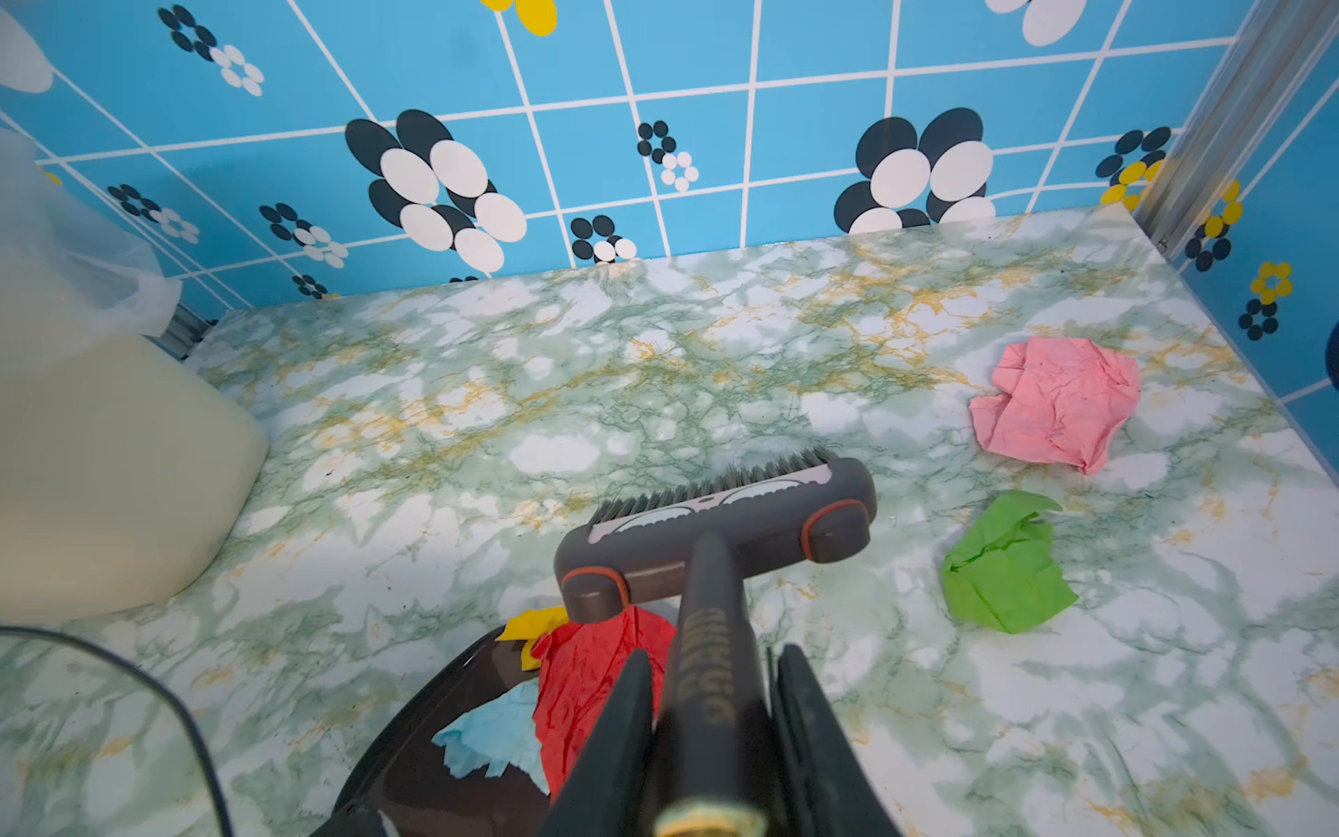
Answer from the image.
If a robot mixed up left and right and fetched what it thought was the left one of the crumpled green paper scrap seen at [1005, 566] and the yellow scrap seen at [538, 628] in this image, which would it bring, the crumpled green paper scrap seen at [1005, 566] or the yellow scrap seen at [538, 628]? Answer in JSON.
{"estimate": "the crumpled green paper scrap"}
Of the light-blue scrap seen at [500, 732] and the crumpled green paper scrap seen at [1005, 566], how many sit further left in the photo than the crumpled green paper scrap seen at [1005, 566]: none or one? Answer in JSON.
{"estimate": "one"}
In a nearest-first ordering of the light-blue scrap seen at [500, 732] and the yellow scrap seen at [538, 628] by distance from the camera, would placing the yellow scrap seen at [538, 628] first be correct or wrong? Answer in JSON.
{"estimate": "wrong"}
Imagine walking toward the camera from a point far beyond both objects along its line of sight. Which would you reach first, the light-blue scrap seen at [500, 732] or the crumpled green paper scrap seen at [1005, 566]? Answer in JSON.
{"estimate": "the crumpled green paper scrap"}
